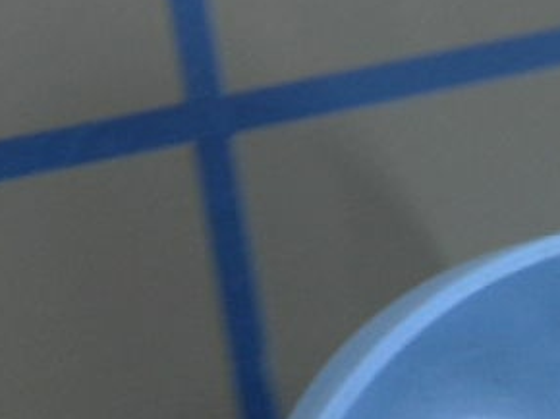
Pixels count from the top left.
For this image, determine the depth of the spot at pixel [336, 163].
I'd estimate 0.235 metres.
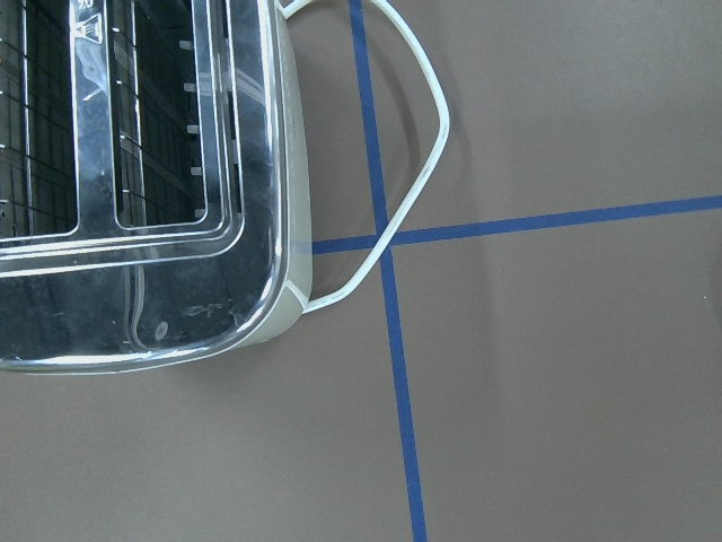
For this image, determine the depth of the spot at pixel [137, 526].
I'd estimate 0.380 metres.
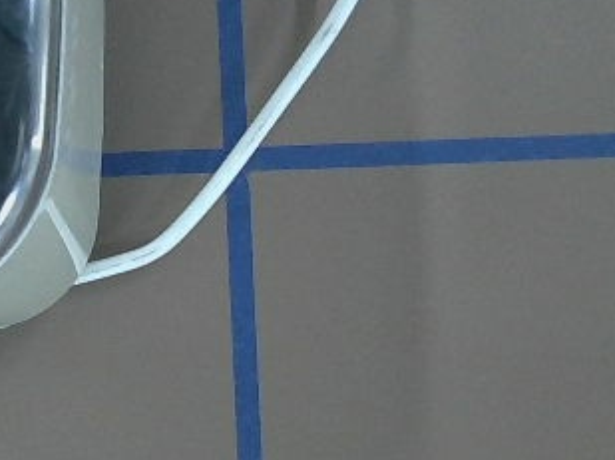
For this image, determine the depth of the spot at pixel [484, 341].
I'd estimate 0.390 metres.
